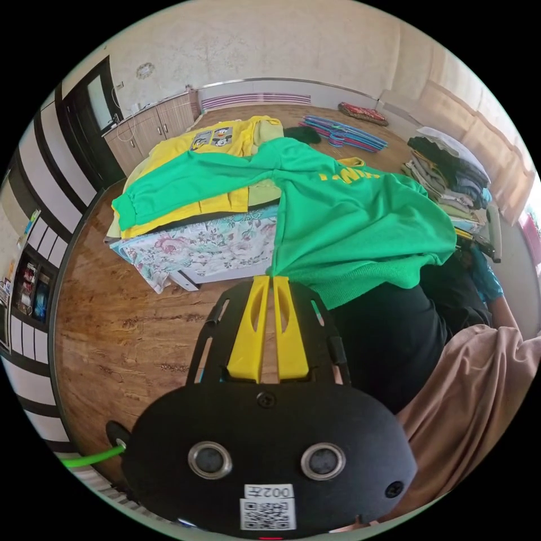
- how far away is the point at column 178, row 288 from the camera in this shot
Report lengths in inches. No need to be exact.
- 32 in
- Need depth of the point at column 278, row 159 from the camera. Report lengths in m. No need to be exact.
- 0.29 m
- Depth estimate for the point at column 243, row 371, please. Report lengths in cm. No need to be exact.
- 6 cm
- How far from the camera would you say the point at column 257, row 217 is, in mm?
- 362 mm
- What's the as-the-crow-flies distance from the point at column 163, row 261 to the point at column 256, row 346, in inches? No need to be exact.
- 21 in
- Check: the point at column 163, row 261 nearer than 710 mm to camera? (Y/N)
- Y
